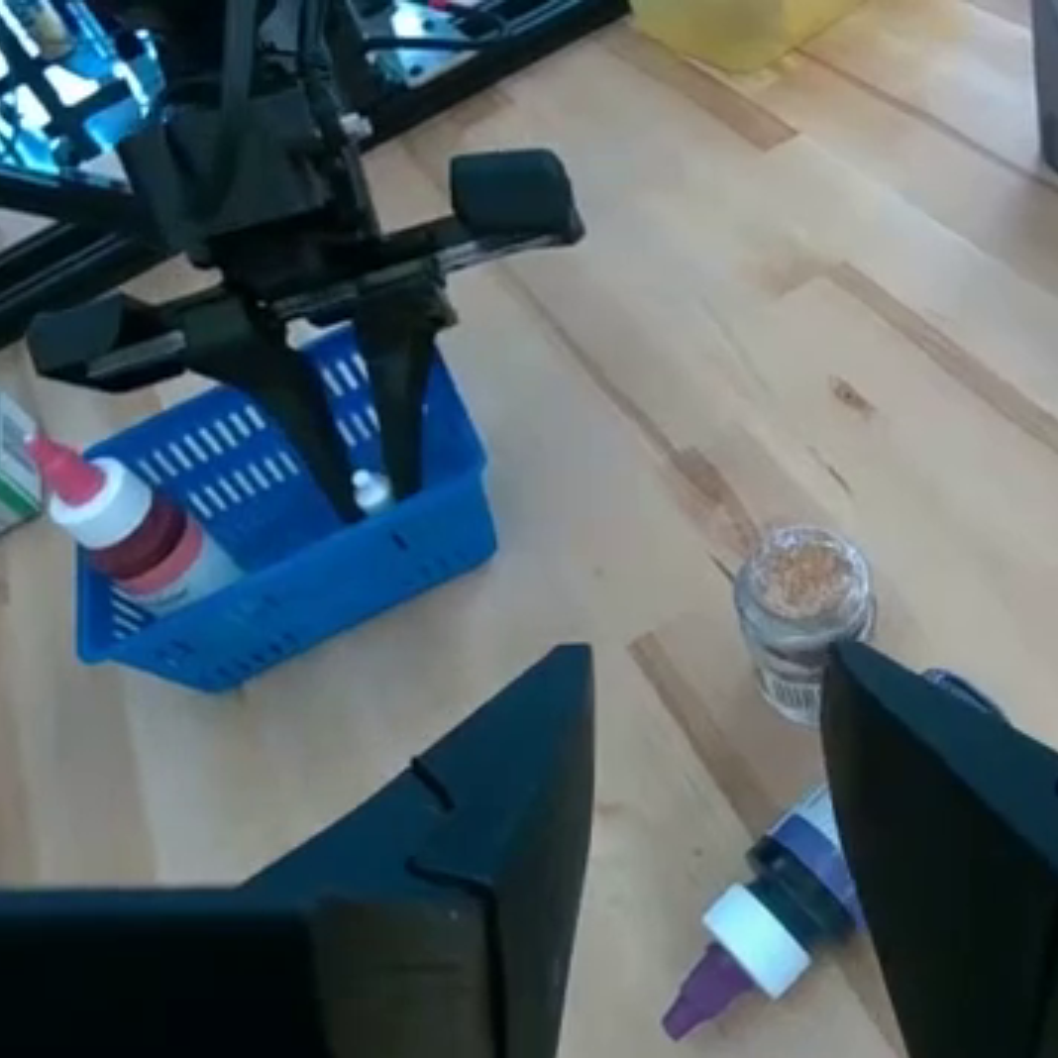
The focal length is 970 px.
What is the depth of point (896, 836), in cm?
8.4
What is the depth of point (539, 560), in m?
0.372
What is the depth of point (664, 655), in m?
0.333
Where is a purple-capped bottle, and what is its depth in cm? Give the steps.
Location: (777, 916)
Endpoints: (726, 891), (804, 969)
Apparent span = sqrt((804 - 726)**2 + (969 - 891)**2) = 110 px
Actual span ~ 2.7 cm
Distance from the camera = focal length * actual span / apparent span = 970 * 2.7 / 110 = 23.8 cm
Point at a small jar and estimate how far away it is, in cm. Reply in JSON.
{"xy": [803, 581], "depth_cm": 26.9}
